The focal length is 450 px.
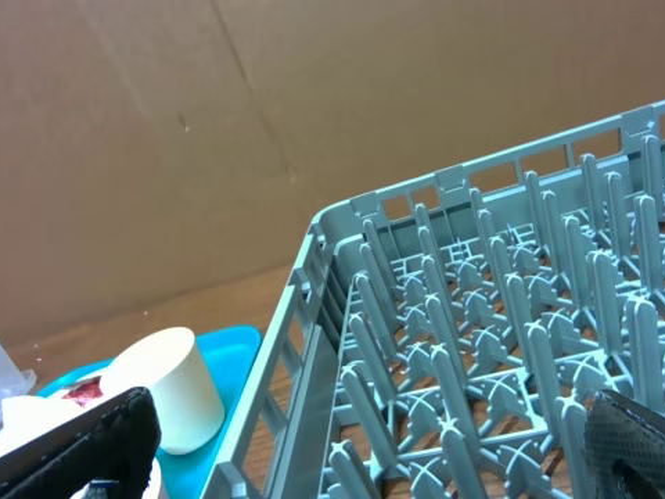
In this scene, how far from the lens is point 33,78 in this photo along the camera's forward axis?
59.3cm

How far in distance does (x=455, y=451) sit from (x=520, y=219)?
0.322 m

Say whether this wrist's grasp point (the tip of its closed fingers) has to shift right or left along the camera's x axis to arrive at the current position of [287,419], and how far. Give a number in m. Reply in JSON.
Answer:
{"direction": "left", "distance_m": 0.035}

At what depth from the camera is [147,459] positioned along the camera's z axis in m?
0.096

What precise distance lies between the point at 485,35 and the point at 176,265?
20.71 inches

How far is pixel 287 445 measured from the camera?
0.270 metres

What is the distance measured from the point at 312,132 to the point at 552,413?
0.437 metres

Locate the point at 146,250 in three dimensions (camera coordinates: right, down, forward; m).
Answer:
(-0.274, 0.001, 0.689)

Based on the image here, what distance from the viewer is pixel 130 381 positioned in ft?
1.155

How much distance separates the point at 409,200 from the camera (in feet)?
1.550

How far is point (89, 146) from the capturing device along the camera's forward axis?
0.626 metres

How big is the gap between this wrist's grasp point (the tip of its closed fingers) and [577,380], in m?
0.224

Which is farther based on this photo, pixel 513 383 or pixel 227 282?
pixel 227 282

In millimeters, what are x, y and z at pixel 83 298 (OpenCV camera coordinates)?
(-393, 78, 747)

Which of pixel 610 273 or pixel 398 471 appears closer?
pixel 610 273

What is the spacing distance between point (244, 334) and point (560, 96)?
1.519 ft

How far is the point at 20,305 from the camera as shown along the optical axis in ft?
2.530

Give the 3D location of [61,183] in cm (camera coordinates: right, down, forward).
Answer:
(-37.6, -9.2, 65.7)

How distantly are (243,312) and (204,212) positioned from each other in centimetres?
16.1

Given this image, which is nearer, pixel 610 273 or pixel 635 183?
pixel 610 273

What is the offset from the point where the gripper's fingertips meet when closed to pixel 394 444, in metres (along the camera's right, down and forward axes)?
(0.032, 0.089, 0.189)

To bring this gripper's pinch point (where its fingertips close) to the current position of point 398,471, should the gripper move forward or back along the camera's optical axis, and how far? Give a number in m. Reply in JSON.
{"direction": "forward", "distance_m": 0.186}

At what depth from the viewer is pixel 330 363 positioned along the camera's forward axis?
37.0 cm

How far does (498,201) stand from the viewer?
0.458m

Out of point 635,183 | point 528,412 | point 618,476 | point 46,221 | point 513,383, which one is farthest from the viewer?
point 46,221

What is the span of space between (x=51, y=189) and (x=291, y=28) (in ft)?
1.346

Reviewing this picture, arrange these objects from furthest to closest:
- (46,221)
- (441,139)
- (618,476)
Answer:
1. (46,221)
2. (441,139)
3. (618,476)
